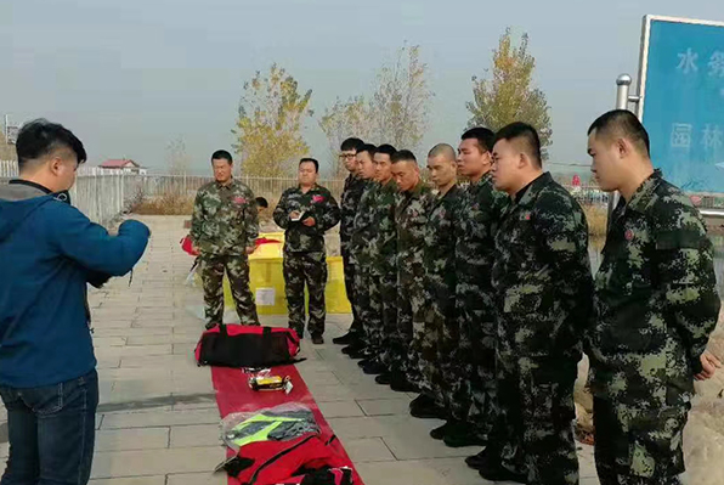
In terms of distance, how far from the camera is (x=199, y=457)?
4.06 m

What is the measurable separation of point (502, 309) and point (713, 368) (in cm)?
97

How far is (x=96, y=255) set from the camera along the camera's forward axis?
2333 mm

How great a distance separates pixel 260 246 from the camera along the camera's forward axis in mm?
9121

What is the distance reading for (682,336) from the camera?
2.35 metres

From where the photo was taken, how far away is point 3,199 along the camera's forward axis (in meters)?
2.33

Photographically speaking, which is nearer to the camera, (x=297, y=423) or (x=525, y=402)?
(x=525, y=402)

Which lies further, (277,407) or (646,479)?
(277,407)

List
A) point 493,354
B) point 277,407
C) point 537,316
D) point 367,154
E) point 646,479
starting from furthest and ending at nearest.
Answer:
point 367,154 > point 277,407 > point 493,354 > point 537,316 > point 646,479

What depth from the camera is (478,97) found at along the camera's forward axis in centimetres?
3139

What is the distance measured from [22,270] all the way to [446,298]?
273 centimetres

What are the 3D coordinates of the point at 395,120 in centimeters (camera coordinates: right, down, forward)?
(131, -474, 2787)

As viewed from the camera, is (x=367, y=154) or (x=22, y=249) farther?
(x=367, y=154)

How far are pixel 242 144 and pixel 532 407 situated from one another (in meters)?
28.2

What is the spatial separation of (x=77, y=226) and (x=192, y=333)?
213 inches

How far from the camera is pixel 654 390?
7.60ft

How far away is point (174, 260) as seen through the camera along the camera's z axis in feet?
45.2

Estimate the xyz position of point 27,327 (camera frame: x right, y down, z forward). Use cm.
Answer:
(-112, 28, 237)

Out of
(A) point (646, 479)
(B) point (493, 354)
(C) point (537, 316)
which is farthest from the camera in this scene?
(B) point (493, 354)

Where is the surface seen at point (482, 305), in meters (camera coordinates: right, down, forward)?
(0.68, 0.36, 3.96)

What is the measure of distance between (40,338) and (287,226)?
472 centimetres

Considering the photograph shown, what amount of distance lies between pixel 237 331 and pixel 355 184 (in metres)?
1.82

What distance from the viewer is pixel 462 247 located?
4141mm
